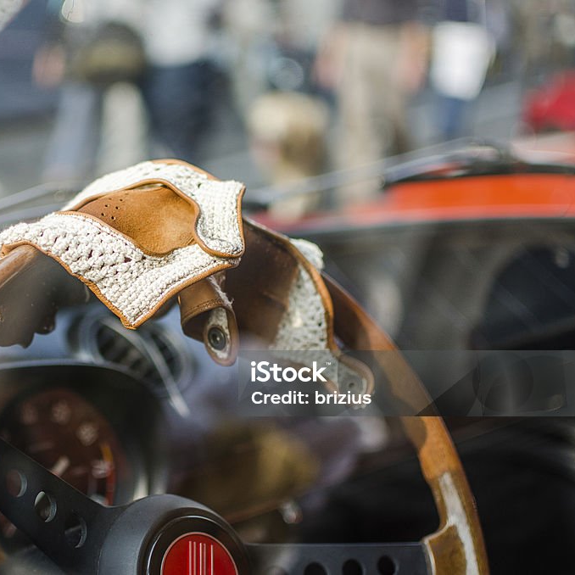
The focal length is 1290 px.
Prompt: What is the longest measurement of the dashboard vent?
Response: 8.5 cm.

